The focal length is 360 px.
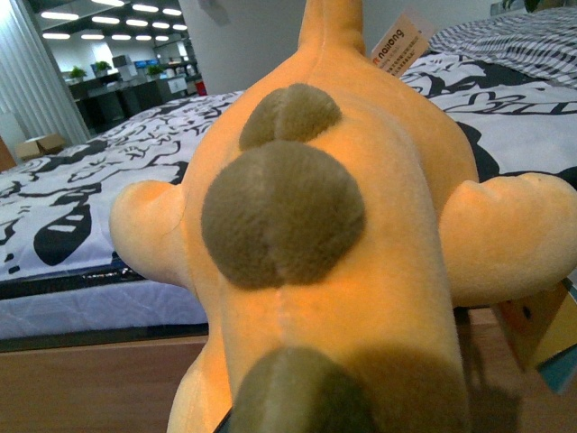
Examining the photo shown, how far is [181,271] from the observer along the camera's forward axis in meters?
0.138

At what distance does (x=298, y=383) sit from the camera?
83 mm

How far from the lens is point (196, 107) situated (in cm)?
122.3

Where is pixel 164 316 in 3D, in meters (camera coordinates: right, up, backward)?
(-0.120, -0.093, -0.348)

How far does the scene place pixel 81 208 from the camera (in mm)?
419

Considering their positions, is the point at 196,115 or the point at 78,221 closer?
the point at 78,221

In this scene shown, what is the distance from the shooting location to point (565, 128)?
0.290m

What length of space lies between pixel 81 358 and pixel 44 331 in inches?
2.04

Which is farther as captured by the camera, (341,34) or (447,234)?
(341,34)

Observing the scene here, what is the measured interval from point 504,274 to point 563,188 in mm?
36

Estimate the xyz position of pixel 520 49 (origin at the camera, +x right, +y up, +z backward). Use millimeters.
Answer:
(392, 290, -601)

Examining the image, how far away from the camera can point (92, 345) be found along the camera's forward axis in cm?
37.4

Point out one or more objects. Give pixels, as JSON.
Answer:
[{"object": "soft orange-yellow plush toy", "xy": [297, 271]}, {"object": "paper tag", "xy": [398, 46]}]

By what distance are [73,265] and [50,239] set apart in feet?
0.154

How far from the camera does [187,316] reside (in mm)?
343

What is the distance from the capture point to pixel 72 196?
501mm

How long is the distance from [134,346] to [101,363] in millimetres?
51

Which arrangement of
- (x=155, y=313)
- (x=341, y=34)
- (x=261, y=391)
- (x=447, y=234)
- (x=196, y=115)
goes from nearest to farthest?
(x=261, y=391) → (x=447, y=234) → (x=341, y=34) → (x=155, y=313) → (x=196, y=115)
